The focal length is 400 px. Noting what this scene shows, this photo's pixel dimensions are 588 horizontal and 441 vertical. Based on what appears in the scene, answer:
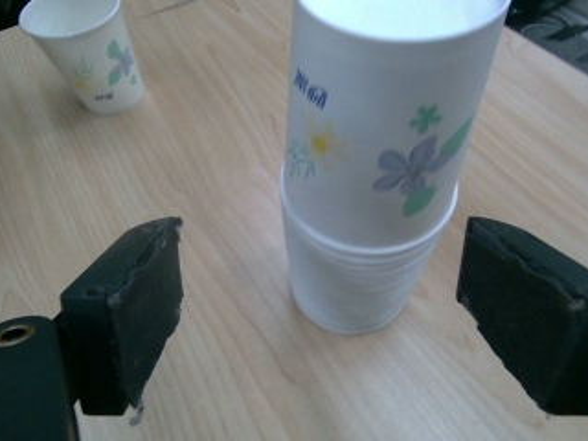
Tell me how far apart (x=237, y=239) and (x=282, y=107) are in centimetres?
13.0

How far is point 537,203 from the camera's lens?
0.275 metres

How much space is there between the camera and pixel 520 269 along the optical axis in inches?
2.99

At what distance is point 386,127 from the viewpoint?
0.107 m

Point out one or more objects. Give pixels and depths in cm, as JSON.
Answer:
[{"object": "topmost cup", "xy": [386, 118], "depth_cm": 10.5}, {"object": "single upright cup", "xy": [87, 50], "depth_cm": 28.4}]

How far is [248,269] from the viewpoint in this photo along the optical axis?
25.8 cm

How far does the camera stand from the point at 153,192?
29.5 centimetres

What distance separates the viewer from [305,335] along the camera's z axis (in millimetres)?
234

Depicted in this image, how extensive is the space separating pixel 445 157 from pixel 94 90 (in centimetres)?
29.5

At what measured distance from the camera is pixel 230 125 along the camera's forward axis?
1.075 ft

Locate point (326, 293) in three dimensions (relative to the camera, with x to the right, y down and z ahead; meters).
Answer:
(0.015, 0.034, 0.190)

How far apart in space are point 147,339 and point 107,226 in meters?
0.228

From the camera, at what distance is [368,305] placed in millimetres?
194

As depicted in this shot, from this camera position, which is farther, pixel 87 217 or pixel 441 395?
pixel 87 217

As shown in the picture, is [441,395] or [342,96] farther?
[441,395]

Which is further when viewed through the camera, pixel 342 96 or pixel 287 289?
pixel 287 289

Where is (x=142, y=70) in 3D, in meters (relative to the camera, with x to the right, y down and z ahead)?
(-0.142, -0.141, 0.371)

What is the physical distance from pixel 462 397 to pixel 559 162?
0.190m
